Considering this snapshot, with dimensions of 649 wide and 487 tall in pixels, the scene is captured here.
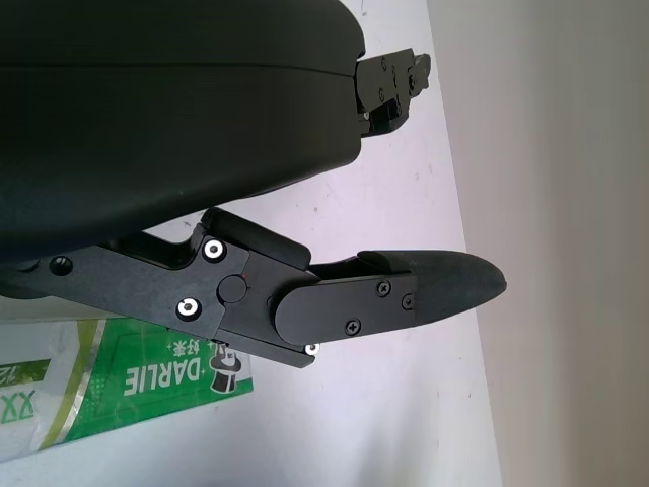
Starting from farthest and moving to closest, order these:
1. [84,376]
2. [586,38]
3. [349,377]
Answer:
[586,38] > [349,377] > [84,376]

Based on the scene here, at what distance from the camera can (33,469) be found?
0.343ft

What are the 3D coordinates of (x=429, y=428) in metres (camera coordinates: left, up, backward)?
(-0.078, -0.140, -0.293)

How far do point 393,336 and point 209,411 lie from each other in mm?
144

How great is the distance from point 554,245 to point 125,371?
0.390 m

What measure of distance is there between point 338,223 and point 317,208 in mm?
19

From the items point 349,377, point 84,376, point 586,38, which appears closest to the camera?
point 84,376

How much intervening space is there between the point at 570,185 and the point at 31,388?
0.403m

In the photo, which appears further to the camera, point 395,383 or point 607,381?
point 607,381

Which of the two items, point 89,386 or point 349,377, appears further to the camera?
point 349,377

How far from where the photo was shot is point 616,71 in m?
0.319

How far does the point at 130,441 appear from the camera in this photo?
12.5 cm

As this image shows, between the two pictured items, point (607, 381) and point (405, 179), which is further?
point (607, 381)

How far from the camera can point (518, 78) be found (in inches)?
13.74

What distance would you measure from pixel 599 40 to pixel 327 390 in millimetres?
344

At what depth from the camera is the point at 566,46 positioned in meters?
0.328

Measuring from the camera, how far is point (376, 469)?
23.3 centimetres

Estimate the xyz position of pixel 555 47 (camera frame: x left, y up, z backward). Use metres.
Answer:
(-0.194, 0.162, -0.331)

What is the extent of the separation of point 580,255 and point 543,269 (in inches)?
1.37

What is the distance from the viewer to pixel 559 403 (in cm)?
42.3

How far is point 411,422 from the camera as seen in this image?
0.894 feet

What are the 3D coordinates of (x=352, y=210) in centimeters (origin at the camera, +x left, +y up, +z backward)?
(-1.7, 1.7, -23.4)

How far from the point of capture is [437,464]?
30.0 centimetres
